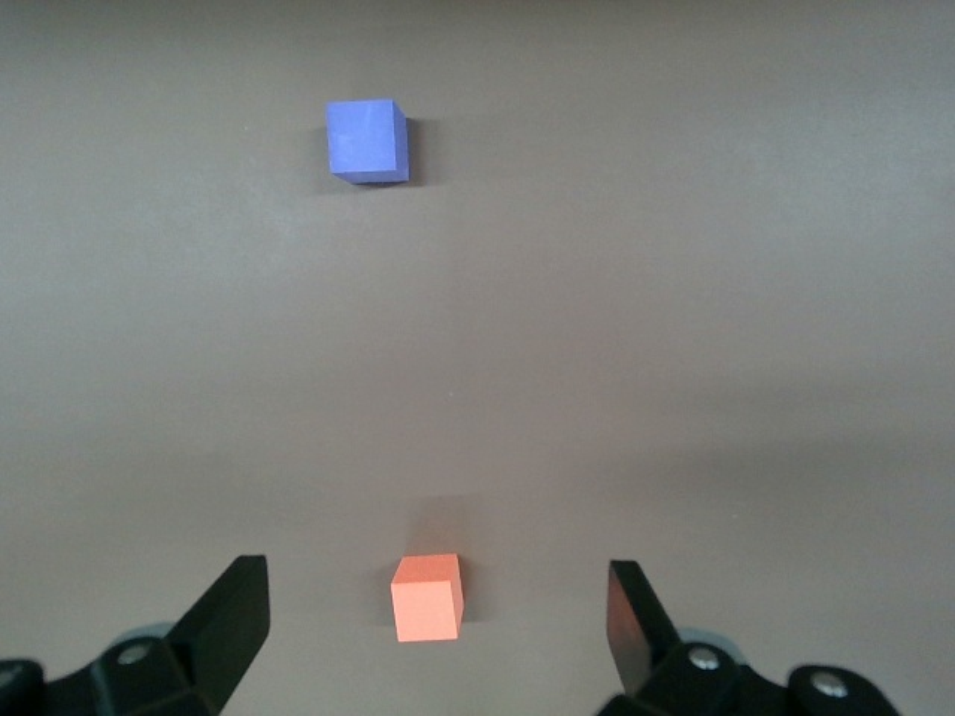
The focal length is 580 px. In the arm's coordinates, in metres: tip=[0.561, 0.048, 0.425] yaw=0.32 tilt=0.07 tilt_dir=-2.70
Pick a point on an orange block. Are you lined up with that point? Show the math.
Orange block: pixel (426, 585)
Spot straight below the gripper: (497, 366)
Gap right in the picture ≈ -0.070 m
Gap up in the picture ≈ -0.211 m
Picture right, in the arm's axes = (cos(yaw), sin(yaw)) = (cos(0.32), sin(0.32)) = (0.949, 0.315)
Picture up, in the arm's axes = (-sin(yaw), cos(yaw)) = (-0.315, 0.949)
Move = gap right · picture right + gap up · picture up = -0.070 · (0.949, 0.315) + (-0.211) · (-0.315, 0.949) = (0.000, -0.222) m
Goal = tip + move = (0.561, 0.048) + (0.000, -0.222) = (0.561, -0.174) m
Length of the move = √(0.000² + (-0.222)²) = 0.222 m
Lined up (within 0.02 m)? 0.222 ≥ 0.02, so no
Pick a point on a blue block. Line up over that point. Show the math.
Blue block: pixel (366, 127)
Spot straight below the gripper: (497, 366)
Gap right in the picture ≈ -0.109 m
Gap up in the picture ≈ 0.220 m
Picture right, in the arm's axes = (cos(yaw), sin(yaw)) = (cos(0.32), sin(0.32)) = (0.949, 0.315)
Picture up, in the arm's axes = (-sin(yaw), cos(yaw)) = (-0.315, 0.949)
Move = gap right · picture right + gap up · picture up = -0.109 · (0.949, 0.315) + 0.220 · (-0.315, 0.949) = (-0.173, 0.174) m
Goal = tip + move = (0.561, 0.048) + (-0.173, 0.174) = (0.388, 0.222) m
Length of the move = √((-0.173)² + 0.174²) = 0.245 m
Lined up before moving (within 0.02 m)? 0.245 ≥ 0.02, so no
